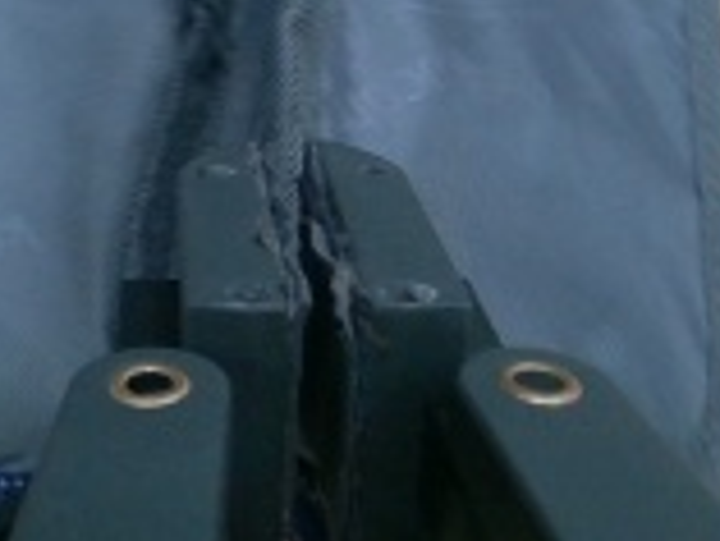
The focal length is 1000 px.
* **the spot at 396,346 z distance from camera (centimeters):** 7.9
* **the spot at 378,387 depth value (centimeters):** 8.0
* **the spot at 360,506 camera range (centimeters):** 8.3
